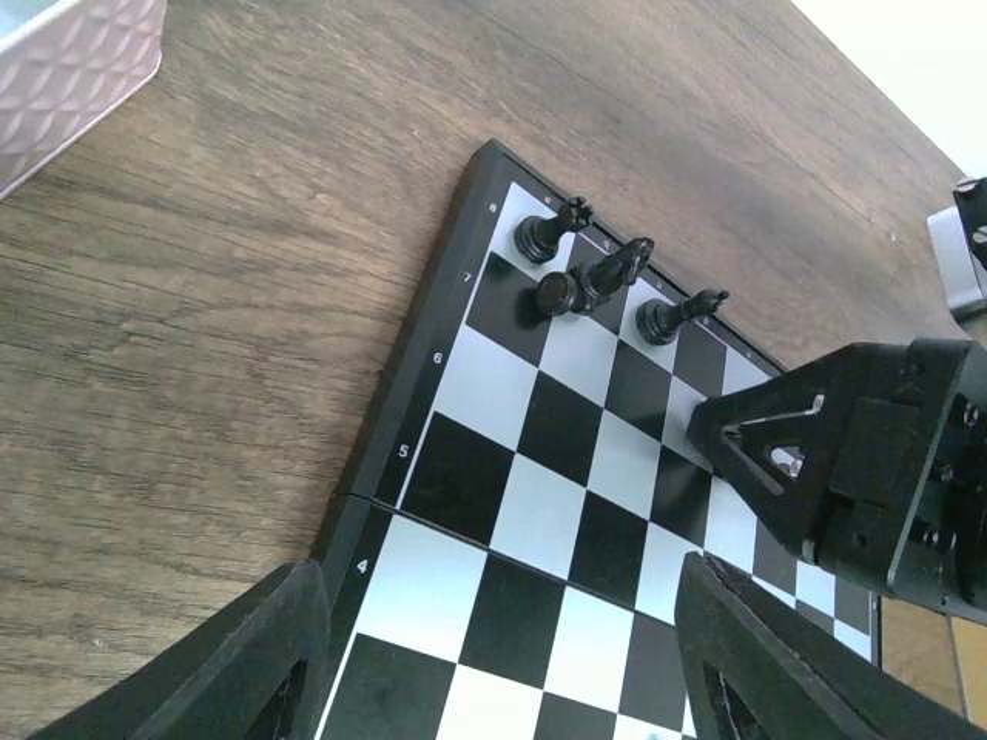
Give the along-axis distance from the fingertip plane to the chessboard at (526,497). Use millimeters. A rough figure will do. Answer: Looking down the gripper's axis, the fingertips are behind the chessboard by 89 mm.
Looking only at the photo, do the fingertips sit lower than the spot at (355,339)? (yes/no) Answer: Yes.
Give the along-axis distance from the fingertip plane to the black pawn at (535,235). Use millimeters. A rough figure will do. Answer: Looking down the gripper's axis, the fingertips are behind the black pawn at (535,235) by 144 mm.
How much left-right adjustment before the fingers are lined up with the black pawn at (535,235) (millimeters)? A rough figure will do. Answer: The lateral offset of the black pawn at (535,235) from the gripper fingertips is 12 mm right.
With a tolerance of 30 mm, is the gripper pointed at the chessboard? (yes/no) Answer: no
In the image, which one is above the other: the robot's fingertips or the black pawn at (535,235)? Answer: In the image, the black pawn at (535,235) is above the robot's fingertips.
